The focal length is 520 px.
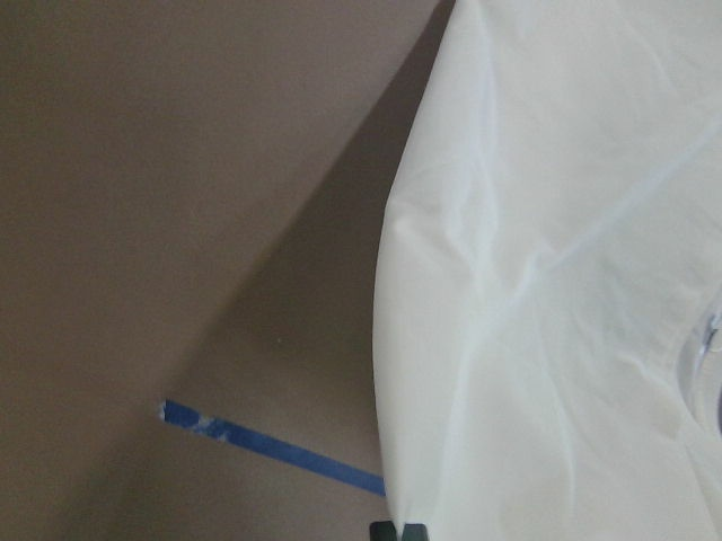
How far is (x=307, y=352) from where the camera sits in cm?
26.2

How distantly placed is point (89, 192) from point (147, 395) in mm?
92

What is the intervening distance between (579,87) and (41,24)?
0.888ft

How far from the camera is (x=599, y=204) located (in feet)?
1.03

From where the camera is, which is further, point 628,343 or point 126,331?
point 628,343

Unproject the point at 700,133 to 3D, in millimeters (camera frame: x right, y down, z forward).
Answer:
(224, -93, 345)

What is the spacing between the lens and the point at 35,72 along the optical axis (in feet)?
0.67

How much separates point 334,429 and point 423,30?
20.9 cm

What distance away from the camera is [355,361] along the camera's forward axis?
272 mm

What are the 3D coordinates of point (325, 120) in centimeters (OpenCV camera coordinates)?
(-1.7, -7.4, 25.1)

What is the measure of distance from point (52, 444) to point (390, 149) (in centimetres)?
20.5

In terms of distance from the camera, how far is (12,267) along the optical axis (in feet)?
0.69

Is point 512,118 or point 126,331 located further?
point 512,118

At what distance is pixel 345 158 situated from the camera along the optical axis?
0.26 metres

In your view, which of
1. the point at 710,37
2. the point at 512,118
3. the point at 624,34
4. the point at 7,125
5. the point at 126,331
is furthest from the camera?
the point at 710,37

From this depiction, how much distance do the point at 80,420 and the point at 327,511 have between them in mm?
131

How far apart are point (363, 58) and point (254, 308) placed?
0.432ft

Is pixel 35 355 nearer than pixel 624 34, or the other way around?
pixel 35 355

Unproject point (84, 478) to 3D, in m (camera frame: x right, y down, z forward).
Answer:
(-0.123, 0.091, 0.231)

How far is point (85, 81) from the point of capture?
0.21 metres

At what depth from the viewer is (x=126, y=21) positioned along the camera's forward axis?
0.702ft

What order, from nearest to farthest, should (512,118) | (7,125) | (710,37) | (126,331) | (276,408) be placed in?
(7,125) < (126,331) < (276,408) < (512,118) < (710,37)

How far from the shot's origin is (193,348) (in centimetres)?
24.1
